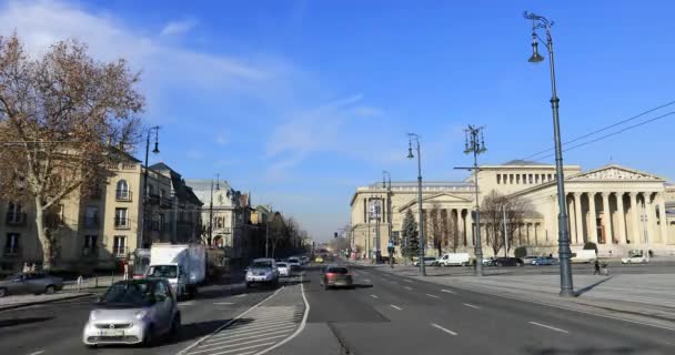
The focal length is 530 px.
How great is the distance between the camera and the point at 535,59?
24.8m

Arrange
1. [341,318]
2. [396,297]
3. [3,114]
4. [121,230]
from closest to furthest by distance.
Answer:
[341,318]
[396,297]
[3,114]
[121,230]

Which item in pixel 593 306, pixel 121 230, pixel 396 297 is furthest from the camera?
pixel 121 230

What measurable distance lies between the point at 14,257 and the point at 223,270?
19.7 m

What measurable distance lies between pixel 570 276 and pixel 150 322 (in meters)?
19.7

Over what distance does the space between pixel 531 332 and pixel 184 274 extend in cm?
1932

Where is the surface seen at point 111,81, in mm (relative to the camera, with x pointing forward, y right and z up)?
(31578, -13349, 5674)

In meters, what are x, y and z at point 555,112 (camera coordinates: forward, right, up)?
(25.08, 10.24, 3.05)

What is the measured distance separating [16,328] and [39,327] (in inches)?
23.6

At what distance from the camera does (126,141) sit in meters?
32.8

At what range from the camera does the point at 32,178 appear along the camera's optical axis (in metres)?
31.2

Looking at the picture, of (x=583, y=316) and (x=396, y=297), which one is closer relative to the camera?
(x=583, y=316)

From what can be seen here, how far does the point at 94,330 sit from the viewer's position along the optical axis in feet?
36.0

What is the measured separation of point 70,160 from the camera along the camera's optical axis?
31.5 m

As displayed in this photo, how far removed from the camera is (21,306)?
928 inches

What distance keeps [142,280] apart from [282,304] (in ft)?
34.6

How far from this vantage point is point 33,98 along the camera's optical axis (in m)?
30.5

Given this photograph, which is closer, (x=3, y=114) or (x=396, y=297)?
(x=396, y=297)

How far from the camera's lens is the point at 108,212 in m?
59.4

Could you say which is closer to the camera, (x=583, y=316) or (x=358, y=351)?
(x=358, y=351)

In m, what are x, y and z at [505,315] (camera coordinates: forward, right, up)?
(17.55, 5.52, -4.54)

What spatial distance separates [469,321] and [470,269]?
57.2 m

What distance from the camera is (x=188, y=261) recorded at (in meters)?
31.7
